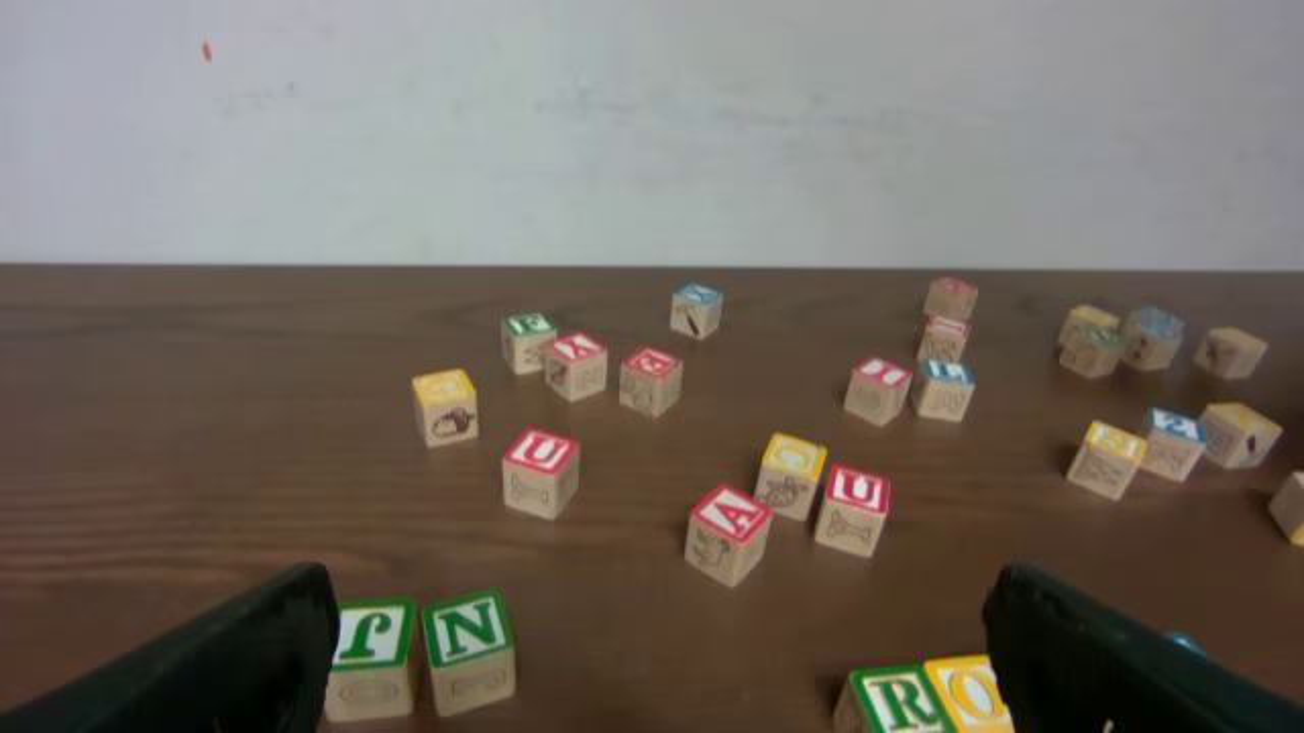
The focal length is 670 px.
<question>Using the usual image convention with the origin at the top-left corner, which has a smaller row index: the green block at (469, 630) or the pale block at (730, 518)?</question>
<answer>the pale block</answer>
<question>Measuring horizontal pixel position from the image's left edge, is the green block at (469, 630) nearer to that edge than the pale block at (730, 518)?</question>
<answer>yes</answer>
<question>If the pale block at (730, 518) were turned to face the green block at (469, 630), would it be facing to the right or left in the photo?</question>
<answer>left</answer>
